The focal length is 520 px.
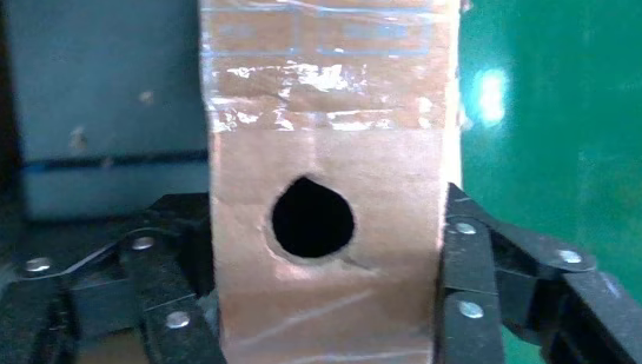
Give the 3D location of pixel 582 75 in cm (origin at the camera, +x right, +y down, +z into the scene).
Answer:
(21.6, -8.9, 43.5)

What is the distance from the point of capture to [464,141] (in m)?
0.431

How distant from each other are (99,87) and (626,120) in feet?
1.430

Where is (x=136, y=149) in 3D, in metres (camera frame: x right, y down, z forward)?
(-0.142, -0.025, 0.384)

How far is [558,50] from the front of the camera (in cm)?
42.3

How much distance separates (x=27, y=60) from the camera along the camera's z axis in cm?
34.5

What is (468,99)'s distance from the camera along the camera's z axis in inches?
16.51

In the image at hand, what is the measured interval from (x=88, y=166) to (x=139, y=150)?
0.039 meters

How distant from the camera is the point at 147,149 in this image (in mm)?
386

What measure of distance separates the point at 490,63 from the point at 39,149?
354 millimetres

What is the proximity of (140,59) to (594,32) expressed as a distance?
0.361 metres

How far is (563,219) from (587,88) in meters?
0.117

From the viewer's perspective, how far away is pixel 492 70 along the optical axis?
41.6cm

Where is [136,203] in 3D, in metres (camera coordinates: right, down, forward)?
(-0.141, 0.016, 0.384)

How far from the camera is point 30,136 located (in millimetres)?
361

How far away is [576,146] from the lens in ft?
1.490

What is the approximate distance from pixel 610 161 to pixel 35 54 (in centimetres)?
47.7

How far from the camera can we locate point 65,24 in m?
0.345
